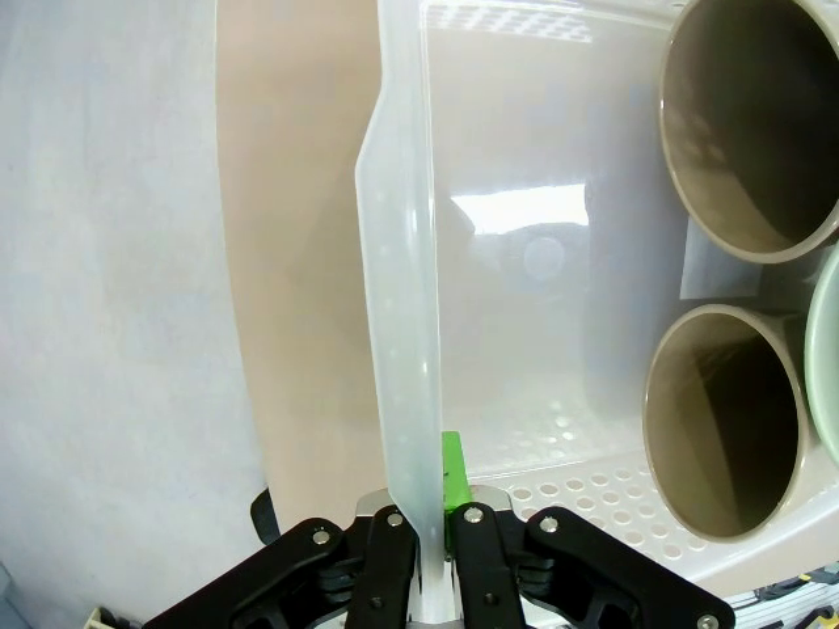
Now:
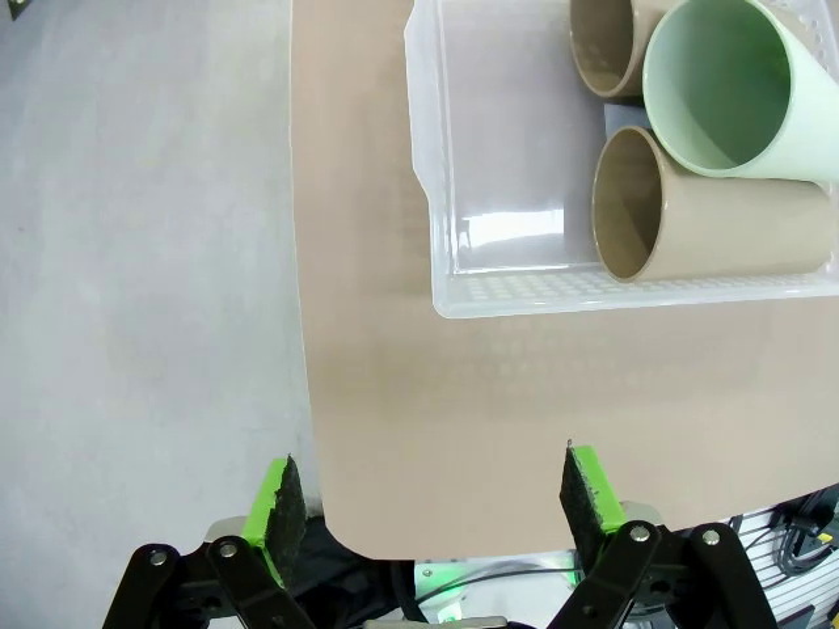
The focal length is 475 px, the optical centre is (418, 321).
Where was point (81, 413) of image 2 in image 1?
[77, 350]
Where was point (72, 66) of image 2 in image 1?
out of view
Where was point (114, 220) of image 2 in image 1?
[104, 156]
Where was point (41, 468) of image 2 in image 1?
[39, 402]
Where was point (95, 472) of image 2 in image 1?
[91, 407]
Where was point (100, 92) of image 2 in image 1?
[87, 20]
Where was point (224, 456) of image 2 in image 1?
[219, 396]
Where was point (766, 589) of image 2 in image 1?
[737, 613]
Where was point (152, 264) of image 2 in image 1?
[143, 201]
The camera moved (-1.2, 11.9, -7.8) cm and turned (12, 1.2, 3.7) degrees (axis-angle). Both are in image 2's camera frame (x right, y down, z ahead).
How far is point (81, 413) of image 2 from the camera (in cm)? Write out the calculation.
In image 1: (77, 350)
Lens distortion: too large to triangulate
Depth by eye ~ 124.1 cm
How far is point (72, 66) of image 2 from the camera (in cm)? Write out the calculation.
In image 1: out of view, so can't triangulate
Depth by eye ~ 102.4 cm
